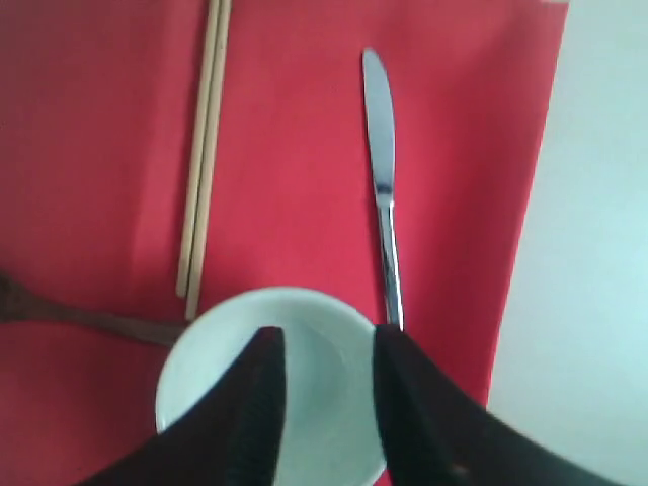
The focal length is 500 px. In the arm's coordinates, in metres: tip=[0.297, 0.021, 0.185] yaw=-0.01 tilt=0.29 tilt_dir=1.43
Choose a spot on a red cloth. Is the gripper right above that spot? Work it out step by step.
Red cloth: at (99, 76)
Going straight down, the gripper lands at: (306, 255)
Gap right in the picture ≈ -0.130 m
Gap up in the picture ≈ 0.109 m
Picture right, in the arm's axes = (cos(yaw), sin(yaw)) = (cos(-0.01), sin(-0.01)) = (1.000, -0.010)
Picture up, in the arm's axes = (-sin(yaw), cos(yaw)) = (0.010, 1.000)
Move = gap right × picture right + gap up × picture up = -0.130 × (1.000, -0.010) + 0.109 × (0.010, 1.000) = (-0.129, 0.110) m
Target = tip + move = (0.297, 0.021) + (-0.129, 0.110) = (0.168, 0.131) m
Length of the move = √((-0.129)² + 0.110²) = 0.170 m
Lined up (within 0.02 m)? 0.170 ≥ 0.02, so no
